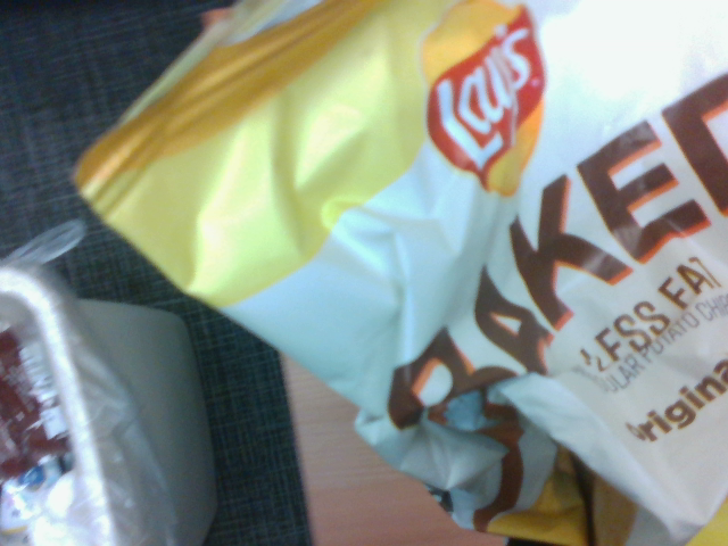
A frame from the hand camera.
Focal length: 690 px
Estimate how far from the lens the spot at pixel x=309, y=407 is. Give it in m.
about 0.351 m
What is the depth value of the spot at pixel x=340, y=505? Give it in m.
about 0.347 m
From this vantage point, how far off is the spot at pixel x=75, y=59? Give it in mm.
about 1174 mm
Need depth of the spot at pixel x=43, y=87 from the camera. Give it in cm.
about 117.1 cm
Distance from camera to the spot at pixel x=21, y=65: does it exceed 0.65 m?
yes
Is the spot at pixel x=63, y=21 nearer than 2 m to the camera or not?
yes
